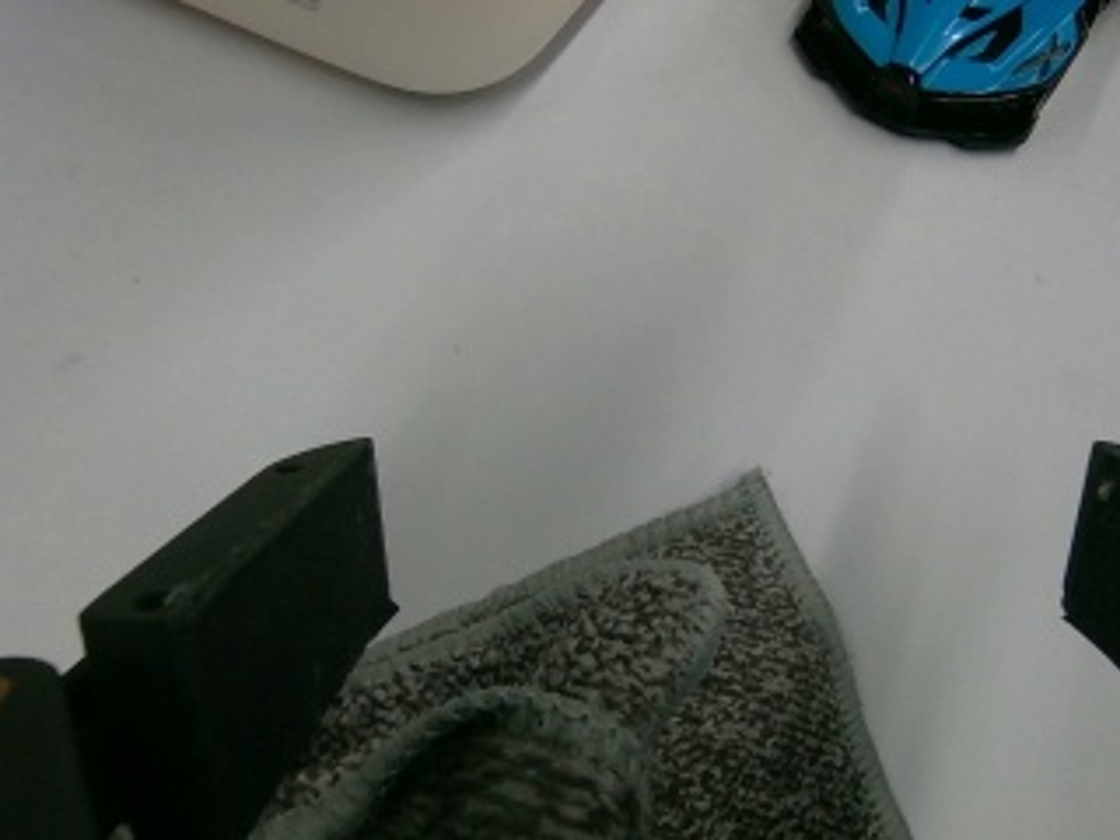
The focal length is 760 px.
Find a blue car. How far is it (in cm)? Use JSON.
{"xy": [950, 68], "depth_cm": 18.5}
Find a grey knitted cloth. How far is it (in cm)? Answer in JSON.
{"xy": [617, 705], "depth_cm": 9.4}
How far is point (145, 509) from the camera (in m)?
0.151
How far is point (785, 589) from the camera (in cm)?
14.5
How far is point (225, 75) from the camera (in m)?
0.196
